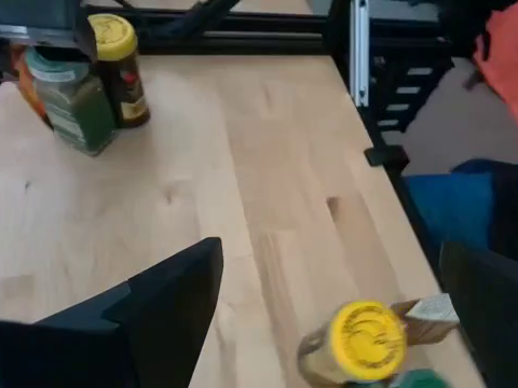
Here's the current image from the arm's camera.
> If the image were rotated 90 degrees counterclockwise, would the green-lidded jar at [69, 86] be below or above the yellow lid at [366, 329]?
below
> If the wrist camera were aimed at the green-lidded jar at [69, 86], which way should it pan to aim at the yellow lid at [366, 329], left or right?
right
